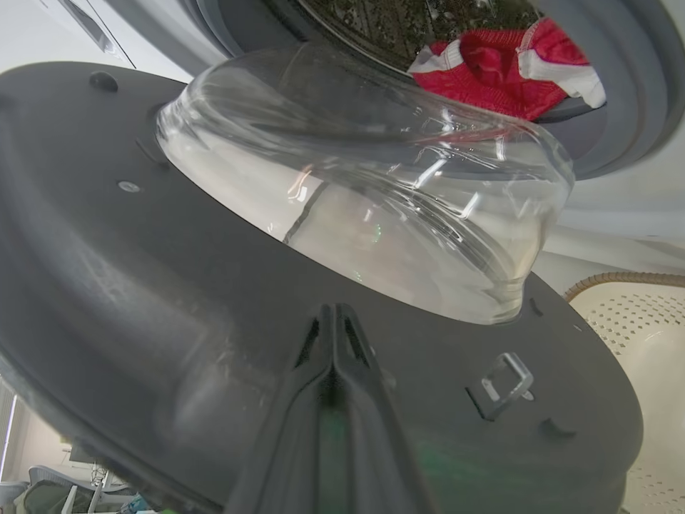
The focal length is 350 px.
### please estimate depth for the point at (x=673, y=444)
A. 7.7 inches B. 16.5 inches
B

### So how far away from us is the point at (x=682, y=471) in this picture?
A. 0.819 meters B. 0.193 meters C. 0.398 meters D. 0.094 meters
C

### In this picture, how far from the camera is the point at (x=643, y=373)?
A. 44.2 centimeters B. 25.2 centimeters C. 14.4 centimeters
A

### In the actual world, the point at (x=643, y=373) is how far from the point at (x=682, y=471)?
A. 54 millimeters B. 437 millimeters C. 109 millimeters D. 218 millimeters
C

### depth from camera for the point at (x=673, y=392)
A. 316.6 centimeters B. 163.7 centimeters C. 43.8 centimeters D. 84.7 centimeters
C

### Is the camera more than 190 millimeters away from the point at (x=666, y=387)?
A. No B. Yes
B

